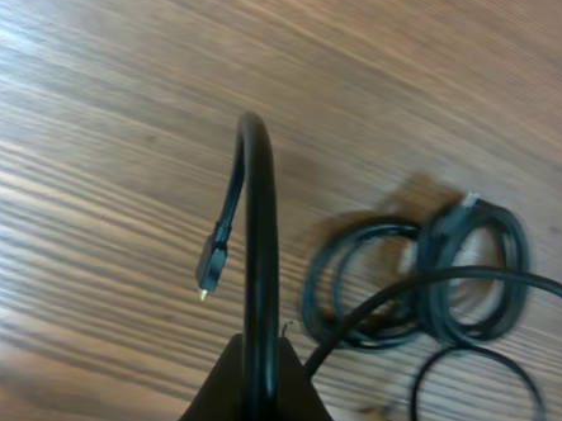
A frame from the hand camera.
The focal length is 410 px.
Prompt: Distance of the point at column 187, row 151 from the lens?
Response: 23.5 centimeters

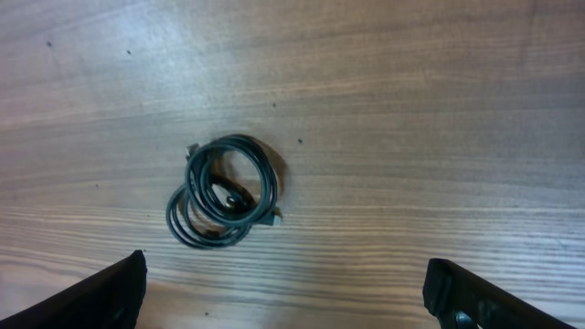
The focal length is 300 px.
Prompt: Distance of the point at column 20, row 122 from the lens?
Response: 39.3 centimeters

